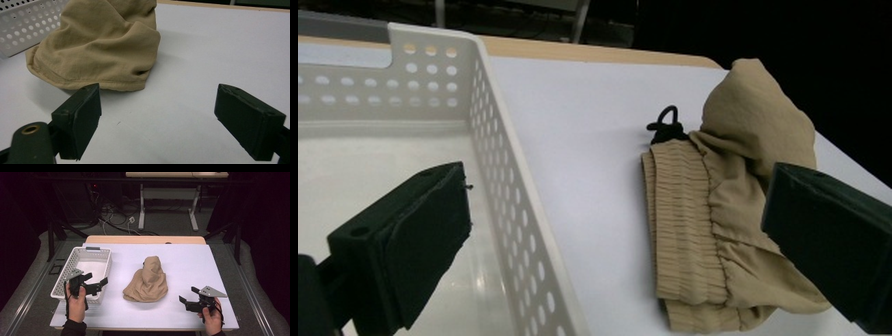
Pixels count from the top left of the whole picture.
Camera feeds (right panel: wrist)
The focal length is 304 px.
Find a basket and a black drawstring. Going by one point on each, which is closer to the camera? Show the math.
Basket: at (501, 140), depth ≈ 19.1 cm
Black drawstring: at (664, 125), depth ≈ 33.4 cm
Comparison: 19.1 < 33.4
Closer to the camera: basket
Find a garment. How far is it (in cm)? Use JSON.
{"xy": [726, 210], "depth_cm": 23.4}
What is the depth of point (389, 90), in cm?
24.7
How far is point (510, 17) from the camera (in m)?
2.025
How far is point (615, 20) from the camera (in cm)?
251.7
